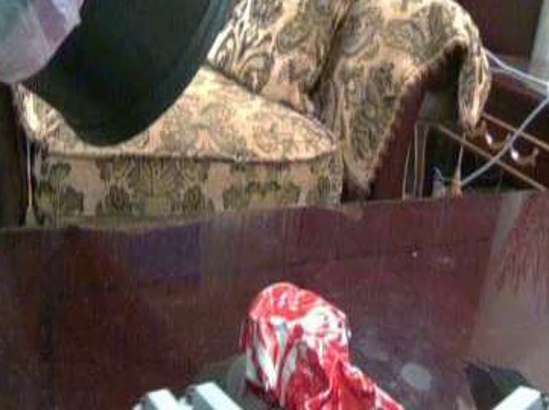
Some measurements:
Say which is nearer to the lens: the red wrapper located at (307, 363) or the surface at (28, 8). The red wrapper located at (307, 363).
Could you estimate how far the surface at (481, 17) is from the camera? About 2098 millimetres.
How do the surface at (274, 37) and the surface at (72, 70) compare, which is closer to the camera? The surface at (72, 70).
